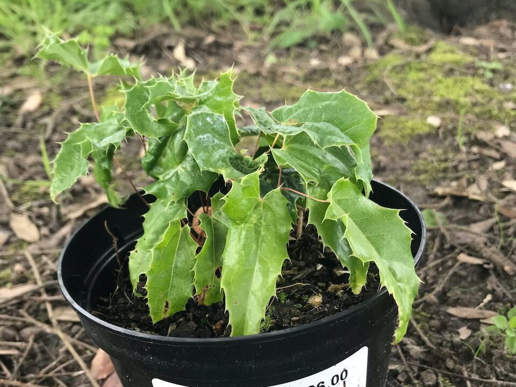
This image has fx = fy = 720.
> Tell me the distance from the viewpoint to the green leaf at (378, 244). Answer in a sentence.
It's 32.1 centimeters away.
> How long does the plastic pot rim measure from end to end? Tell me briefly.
15.3 centimeters or so.
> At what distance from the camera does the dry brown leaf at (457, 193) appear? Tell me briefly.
Roughly 53.9 centimeters.
